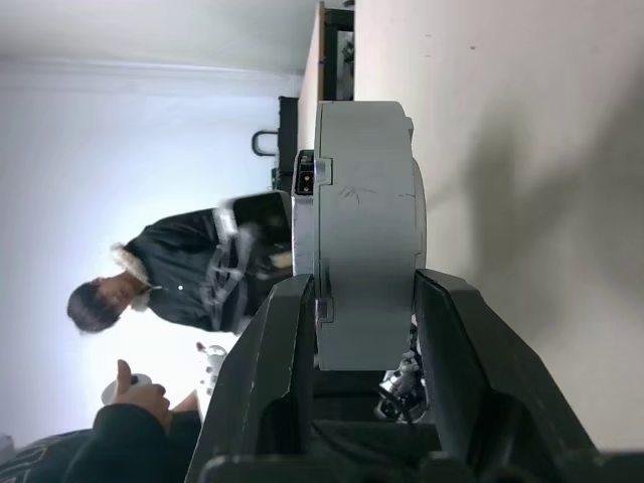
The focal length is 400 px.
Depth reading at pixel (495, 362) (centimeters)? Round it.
6 cm

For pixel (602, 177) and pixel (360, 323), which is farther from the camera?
Pixel (602, 177)

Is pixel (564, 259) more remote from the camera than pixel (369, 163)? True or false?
True

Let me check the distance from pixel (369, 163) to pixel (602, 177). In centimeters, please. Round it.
11 cm

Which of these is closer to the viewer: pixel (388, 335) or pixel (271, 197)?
Pixel (388, 335)

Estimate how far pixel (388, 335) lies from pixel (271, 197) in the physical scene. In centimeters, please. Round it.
17 cm

